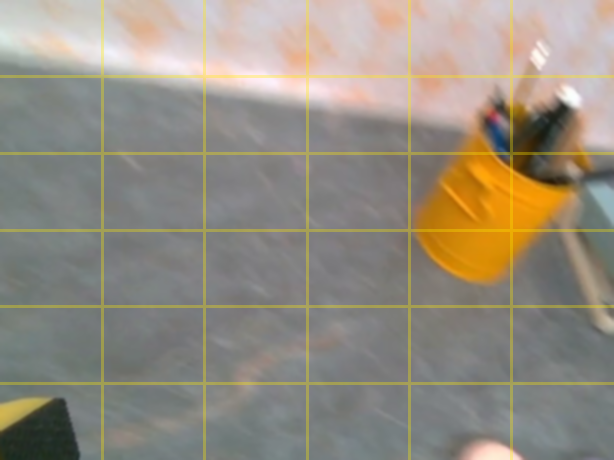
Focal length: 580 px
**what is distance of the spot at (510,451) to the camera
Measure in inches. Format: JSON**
{"result_in": 14.2}

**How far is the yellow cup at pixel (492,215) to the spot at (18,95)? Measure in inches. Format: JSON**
{"result_in": 14.6}

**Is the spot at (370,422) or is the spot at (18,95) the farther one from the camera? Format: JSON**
{"result": "spot at (18,95)"}

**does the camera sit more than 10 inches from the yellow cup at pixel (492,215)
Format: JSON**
{"result": true}

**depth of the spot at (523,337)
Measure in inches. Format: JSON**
{"result_in": 17.5}

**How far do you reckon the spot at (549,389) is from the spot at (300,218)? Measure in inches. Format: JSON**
{"result_in": 9.0}

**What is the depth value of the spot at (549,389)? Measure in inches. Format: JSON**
{"result_in": 16.6}

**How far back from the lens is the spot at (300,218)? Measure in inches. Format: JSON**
{"result_in": 18.1}

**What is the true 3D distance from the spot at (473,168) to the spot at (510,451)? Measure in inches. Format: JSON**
{"result_in": 7.4}

